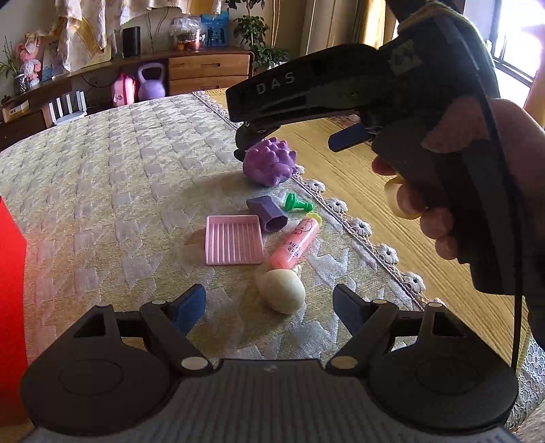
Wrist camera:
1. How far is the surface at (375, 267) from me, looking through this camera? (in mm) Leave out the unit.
196
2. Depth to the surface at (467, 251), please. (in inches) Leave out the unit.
4.1
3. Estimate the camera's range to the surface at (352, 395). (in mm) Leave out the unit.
47
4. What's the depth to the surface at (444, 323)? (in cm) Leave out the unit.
7.5
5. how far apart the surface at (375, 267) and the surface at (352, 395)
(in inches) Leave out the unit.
6.4
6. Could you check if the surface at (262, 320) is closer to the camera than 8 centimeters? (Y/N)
N.
